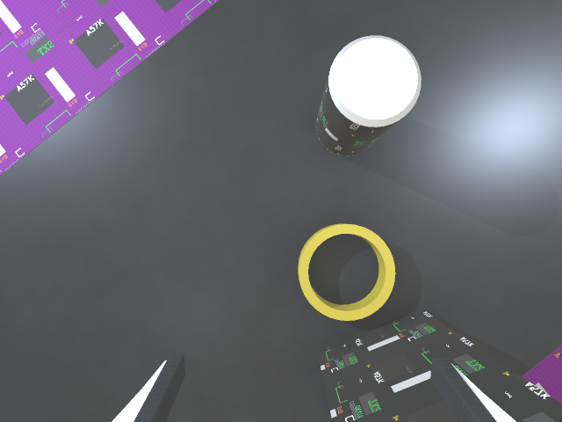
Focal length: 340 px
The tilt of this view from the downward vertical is 2 degrees.
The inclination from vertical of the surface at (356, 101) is 90 degrees.
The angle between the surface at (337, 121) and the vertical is 0 degrees.
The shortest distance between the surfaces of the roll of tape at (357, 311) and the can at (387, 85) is 7 cm.
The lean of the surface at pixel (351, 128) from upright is 0 degrees.
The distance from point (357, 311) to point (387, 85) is 21 cm.
